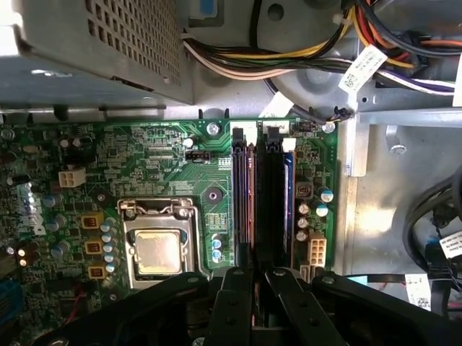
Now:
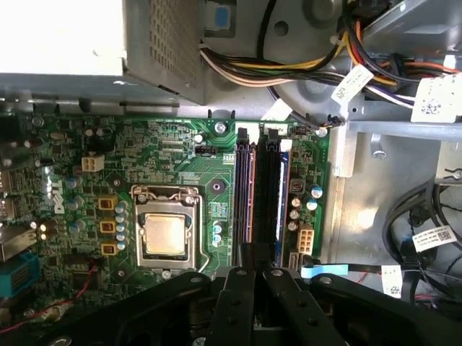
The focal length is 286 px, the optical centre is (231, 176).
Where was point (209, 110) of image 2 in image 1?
[200, 110]
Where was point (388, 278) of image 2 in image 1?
[413, 289]
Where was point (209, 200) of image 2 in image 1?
[206, 211]
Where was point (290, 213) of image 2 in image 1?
[298, 221]
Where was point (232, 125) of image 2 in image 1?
[227, 125]
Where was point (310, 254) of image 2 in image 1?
[322, 265]
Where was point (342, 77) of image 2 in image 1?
[349, 63]
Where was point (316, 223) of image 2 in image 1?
[328, 230]
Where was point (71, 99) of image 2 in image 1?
[45, 106]
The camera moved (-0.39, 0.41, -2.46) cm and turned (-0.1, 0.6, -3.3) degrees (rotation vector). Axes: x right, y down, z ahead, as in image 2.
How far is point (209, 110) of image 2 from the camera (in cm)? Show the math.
Match in image 1: (200, 110)
Lens distortion: small
Corrected for the turn = (200, 110) rotated by (0.1, -0.6, 3.3) degrees = (201, 108)
Parallax in x = 201 - 209 = -8 px, too small to triangulate
Depth by eye ~ 21.0 cm
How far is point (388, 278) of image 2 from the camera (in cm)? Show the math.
Match in image 1: (413, 289)
Lens distortion: small
Corrected for the turn = (413, 289) rotated by (0.1, -0.6, 3.3) degrees = (402, 298)
Parallax in y = 298 - 278 = 20 px
Pixels from centre = 298 - 176 = 122 px
Depth = (focal length * move down - pixels from centre * move ahead) / parallax = (286 * 0.41 - 122 * (-2.46)) / 20 = (117.26 - (-300.12)) / 20 = 417.38 / 20 = 20.9 cm
